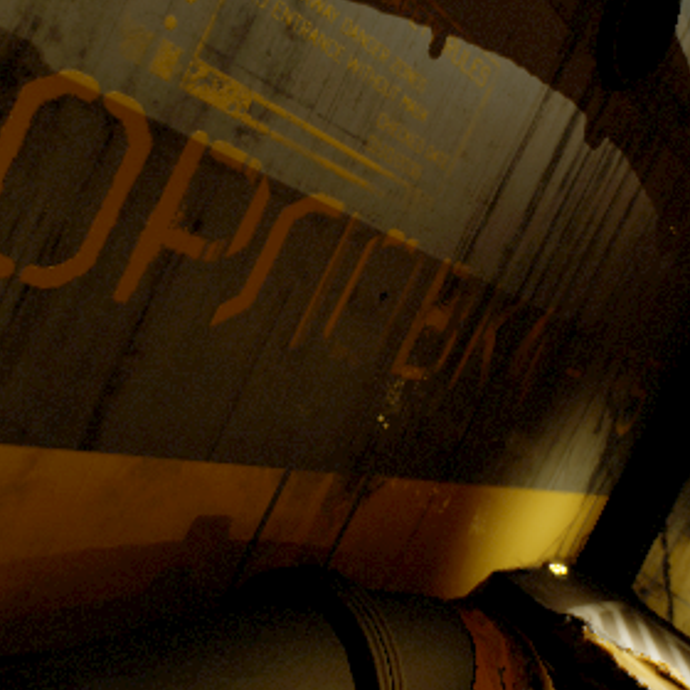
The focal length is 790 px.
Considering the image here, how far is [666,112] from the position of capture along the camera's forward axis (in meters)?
5.73

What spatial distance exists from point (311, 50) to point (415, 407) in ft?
8.32

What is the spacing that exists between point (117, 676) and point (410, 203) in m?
2.58

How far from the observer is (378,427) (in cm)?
491

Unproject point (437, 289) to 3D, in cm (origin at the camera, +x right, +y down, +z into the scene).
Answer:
(54, -36, 470)

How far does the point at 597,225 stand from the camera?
18.8 feet

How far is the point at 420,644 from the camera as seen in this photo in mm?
3992

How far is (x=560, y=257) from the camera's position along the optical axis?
18.3 ft

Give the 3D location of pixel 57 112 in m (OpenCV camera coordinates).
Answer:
(-1.00, -0.82, 2.62)

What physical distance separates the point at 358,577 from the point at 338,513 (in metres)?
0.74

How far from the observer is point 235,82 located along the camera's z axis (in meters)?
3.06

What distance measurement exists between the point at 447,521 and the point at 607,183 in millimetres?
2715

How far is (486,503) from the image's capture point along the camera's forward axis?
21.2 feet

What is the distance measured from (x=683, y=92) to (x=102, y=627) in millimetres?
5225

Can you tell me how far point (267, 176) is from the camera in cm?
340

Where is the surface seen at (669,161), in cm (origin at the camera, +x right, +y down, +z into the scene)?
(250, -145, 610)

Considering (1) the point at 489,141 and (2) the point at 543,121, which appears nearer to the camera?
(1) the point at 489,141

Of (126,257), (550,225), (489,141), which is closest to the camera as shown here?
(126,257)

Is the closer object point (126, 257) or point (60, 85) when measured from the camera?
point (60, 85)

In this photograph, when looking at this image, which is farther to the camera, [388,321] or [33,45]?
[388,321]

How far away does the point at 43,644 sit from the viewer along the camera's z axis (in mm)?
3763

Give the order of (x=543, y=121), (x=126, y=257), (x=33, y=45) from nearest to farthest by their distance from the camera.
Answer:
(x=33, y=45)
(x=126, y=257)
(x=543, y=121)

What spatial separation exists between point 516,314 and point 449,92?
6.38 ft
